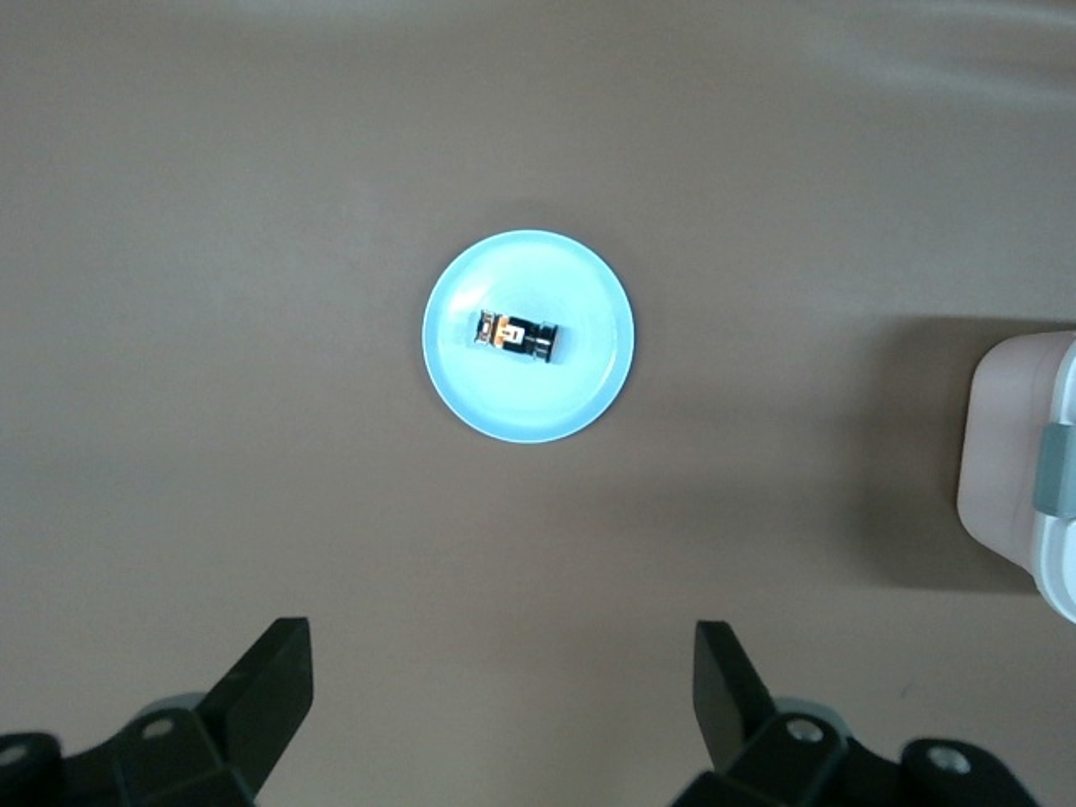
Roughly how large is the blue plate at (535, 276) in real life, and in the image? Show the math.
Actual span ~ 18.6 cm
Opposite edges: (527, 231), (527, 443)
Apparent span = 443 - 231 = 212 px
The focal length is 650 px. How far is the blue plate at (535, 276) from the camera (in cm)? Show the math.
Distance = focal length * actual span / apparent span = 650 * 18.6 / 212 = 57.0 cm
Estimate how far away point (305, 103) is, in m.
0.567
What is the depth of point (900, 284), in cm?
58.5
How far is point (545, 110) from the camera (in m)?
0.568
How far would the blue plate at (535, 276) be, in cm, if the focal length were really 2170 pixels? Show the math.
Distance = focal length * actual span / apparent span = 2170 * 18.6 / 212 = 190.4 cm
